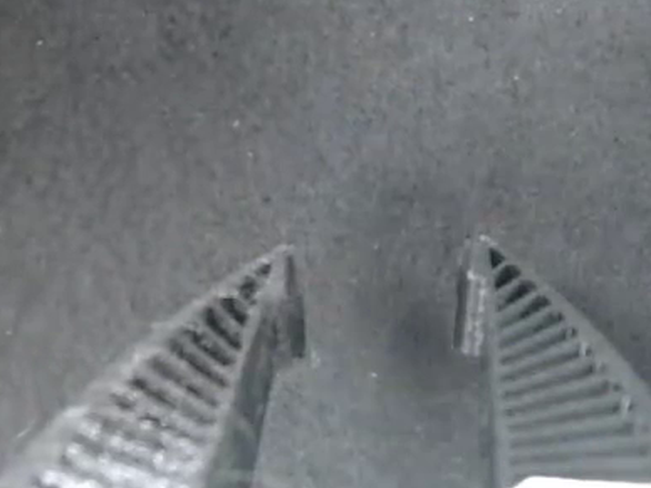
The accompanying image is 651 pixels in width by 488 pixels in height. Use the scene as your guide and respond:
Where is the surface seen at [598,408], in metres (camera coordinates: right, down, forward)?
(0.034, 0.020, 0.095)

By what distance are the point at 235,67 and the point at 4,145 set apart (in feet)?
0.16

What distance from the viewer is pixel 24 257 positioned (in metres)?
0.15

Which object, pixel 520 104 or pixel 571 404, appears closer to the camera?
pixel 571 404

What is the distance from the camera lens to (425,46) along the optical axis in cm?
14.5

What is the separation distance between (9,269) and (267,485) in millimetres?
65

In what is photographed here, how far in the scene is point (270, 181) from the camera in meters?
0.15

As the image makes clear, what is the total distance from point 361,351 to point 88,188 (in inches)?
2.45

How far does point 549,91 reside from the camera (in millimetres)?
142

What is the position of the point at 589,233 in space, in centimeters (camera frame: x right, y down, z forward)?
(4.9, -0.2, 14.1)

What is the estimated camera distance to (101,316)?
15.1 cm

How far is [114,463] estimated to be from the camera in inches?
3.46

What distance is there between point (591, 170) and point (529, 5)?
0.03 m

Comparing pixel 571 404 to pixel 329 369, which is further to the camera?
pixel 329 369

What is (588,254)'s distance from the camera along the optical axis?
14.1 centimetres

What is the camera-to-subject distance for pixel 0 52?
15.6 centimetres

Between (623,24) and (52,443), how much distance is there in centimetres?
12.0

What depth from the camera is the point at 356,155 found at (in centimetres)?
14.6

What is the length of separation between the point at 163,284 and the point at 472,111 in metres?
0.07

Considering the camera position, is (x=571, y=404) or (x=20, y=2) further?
(x=20, y=2)

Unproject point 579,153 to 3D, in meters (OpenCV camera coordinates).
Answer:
(0.048, -0.017, 0.141)
